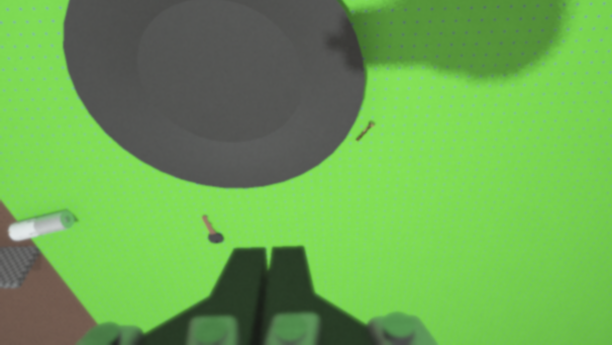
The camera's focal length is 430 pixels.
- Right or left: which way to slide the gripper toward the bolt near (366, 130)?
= right
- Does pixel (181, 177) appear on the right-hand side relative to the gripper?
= no
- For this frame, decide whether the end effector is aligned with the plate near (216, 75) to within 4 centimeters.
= no
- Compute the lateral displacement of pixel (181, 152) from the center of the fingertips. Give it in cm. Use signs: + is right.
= -12.1
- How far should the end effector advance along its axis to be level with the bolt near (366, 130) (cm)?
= 31.7
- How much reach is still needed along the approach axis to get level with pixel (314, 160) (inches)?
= 12.4
